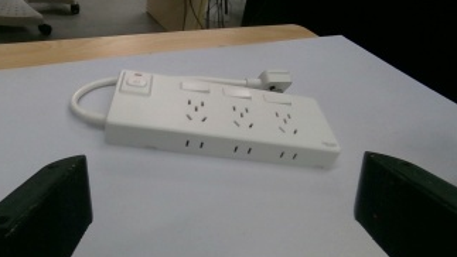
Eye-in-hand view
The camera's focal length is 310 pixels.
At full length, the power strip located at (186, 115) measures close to 210 millimetres.
